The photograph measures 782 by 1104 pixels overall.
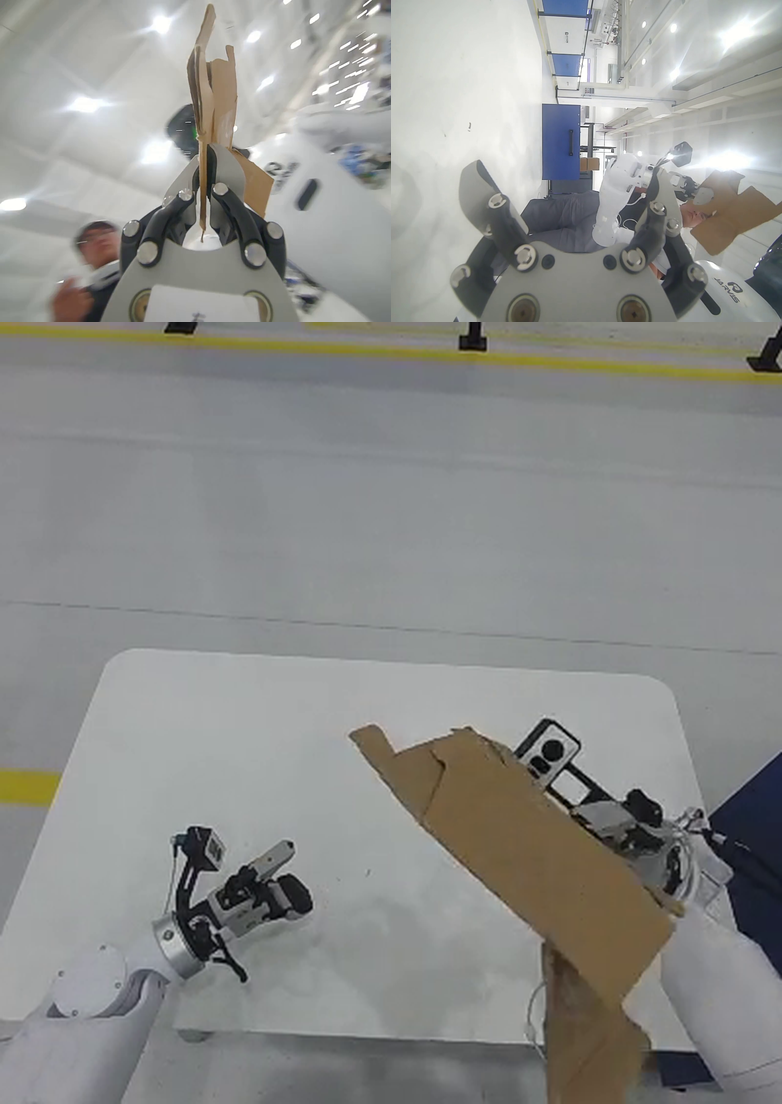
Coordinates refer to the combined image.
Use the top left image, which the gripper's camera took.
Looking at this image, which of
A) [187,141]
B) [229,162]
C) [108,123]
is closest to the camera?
[229,162]

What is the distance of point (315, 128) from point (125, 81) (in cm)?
376.6

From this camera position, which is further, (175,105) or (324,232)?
(175,105)

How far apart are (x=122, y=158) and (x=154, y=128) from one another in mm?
1260

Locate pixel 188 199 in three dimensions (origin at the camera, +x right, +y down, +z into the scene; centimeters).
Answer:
(-0.6, 2.5, 8.5)

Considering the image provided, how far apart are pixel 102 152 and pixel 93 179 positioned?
855 mm

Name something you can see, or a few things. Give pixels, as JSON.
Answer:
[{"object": "carton", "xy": [215, 91]}]

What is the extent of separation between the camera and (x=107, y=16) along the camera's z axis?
2490 millimetres

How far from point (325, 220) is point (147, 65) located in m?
3.857

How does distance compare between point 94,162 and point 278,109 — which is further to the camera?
point 278,109

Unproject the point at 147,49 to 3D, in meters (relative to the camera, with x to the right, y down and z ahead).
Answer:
(-1.122, -2.275, 3.008)

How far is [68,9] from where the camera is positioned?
222.1 centimetres

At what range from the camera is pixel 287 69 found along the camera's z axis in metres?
4.239

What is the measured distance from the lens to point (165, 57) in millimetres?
3196

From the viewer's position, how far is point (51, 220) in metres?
3.306

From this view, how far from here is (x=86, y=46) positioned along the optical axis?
2.603 metres

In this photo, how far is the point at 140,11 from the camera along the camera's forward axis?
264.8 cm

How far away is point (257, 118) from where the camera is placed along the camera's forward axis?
445.3 cm
